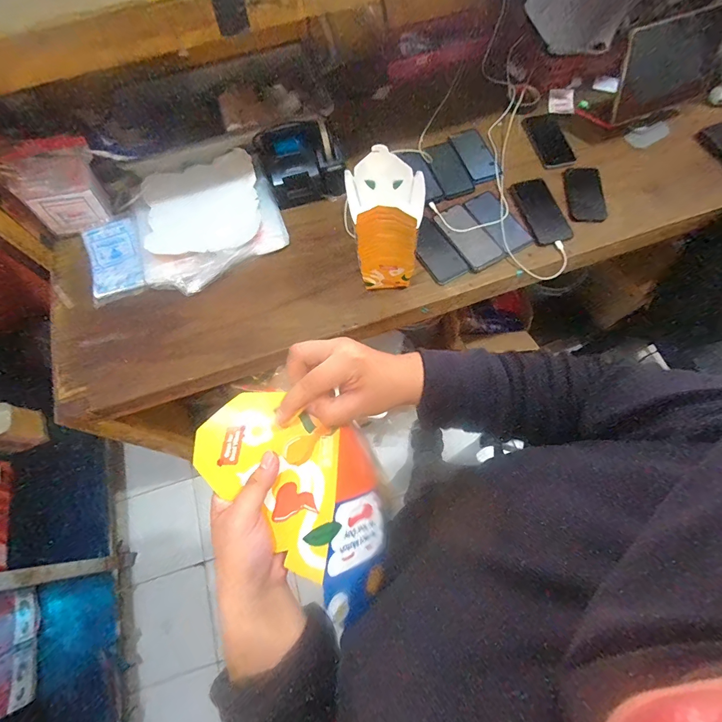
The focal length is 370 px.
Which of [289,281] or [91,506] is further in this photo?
[91,506]

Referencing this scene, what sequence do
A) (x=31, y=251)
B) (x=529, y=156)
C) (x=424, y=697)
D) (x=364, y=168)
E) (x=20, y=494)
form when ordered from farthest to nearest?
(x=20, y=494) > (x=529, y=156) > (x=31, y=251) > (x=364, y=168) > (x=424, y=697)

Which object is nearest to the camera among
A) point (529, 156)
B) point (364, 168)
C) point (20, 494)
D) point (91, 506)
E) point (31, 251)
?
point (364, 168)

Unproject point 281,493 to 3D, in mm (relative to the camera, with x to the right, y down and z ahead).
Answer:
(-66, 110, 313)

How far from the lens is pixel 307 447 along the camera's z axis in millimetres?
320

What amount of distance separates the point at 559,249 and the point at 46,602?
5.414 feet

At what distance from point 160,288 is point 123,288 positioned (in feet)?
0.253

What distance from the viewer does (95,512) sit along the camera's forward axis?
1341 millimetres

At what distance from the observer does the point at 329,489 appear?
319 millimetres

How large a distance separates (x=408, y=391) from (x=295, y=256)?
0.531 m

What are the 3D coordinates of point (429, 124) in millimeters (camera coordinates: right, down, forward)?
(162, -562, 888)

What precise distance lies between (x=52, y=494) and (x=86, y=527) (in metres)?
0.161

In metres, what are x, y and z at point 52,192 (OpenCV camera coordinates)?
(-0.592, -0.323, 0.719)

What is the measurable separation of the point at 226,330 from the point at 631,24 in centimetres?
110.6

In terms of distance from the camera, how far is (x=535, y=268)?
758mm

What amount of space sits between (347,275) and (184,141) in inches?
18.96

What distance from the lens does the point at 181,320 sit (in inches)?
29.21

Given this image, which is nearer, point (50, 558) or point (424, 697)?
point (424, 697)

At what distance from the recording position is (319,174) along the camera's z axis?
80.3cm

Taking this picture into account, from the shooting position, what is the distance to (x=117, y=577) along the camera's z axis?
127.3 centimetres

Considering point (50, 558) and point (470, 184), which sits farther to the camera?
point (50, 558)

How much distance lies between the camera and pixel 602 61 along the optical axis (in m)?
0.839

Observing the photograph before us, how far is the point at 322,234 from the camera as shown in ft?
2.519
